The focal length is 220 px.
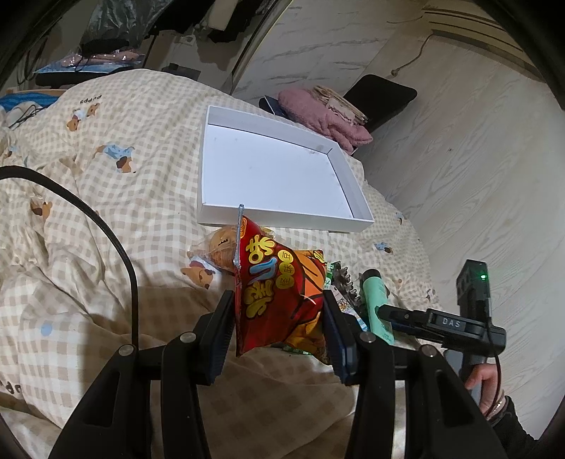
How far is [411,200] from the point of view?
2.494 ft

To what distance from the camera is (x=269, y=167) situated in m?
0.334

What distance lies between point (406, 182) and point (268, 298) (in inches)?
36.12

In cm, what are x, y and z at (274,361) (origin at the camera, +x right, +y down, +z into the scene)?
(-0.3, 9.7, 15.3)

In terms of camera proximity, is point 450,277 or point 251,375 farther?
point 450,277

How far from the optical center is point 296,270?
101 millimetres

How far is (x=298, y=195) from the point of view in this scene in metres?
0.331

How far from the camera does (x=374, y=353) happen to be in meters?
0.064

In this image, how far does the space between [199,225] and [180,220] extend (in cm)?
2.2

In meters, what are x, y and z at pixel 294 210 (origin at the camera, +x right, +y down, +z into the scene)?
(0.025, -0.042, 0.312)

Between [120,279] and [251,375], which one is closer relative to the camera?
[251,375]

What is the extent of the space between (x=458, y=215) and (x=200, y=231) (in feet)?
2.763

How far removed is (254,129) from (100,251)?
31.1 centimetres

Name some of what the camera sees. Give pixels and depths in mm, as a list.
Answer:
- checked quilt (106, 177): 199 mm
- red snack bag (279, 293): 100 mm

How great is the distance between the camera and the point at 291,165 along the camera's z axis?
361mm

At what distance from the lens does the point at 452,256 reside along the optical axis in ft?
1.912

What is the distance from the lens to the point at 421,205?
72.5 cm

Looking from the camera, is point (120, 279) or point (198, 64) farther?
point (198, 64)
